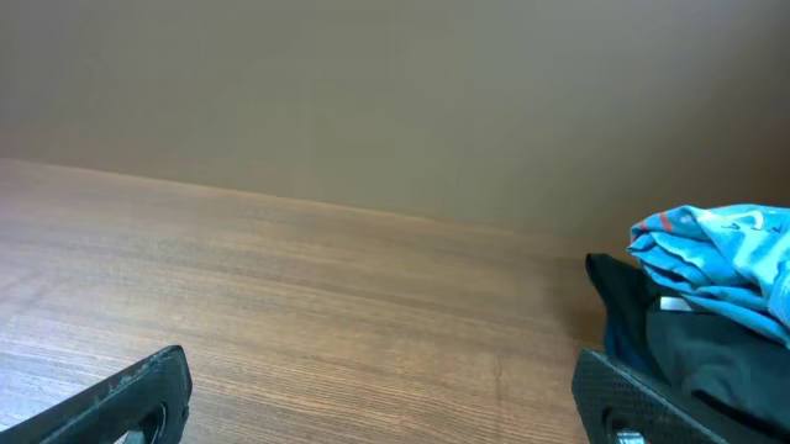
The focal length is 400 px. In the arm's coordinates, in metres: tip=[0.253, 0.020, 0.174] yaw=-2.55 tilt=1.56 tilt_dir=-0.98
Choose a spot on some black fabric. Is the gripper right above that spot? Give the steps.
Black fabric: pixel (725, 365)
Going straight down, the gripper lands: below the picture
Error right in the picture ~ 0.219 m
Error up in the picture ~ 0.117 m
Picture right, in the arm's axes = (cos(yaw), sin(yaw)) = (cos(-2.55), sin(-2.55)) = (-0.830, -0.558)
Picture up, in the arm's axes = (-sin(yaw), cos(yaw)) = (0.558, -0.830)
Move = error right * picture right + error up * picture up = 0.219 * (-0.830, -0.558) + 0.117 * (0.558, -0.830) = (-0.116, -0.219) m
Goal = tip + move = (0.253, 0.020) + (-0.116, -0.219) = (0.137, -0.199) m
Length of the move = sqrt((-0.116)**2 + (-0.219)**2) = 0.248 m
Lined up (within 0.02 m)? 0.248 >= 0.02, so no
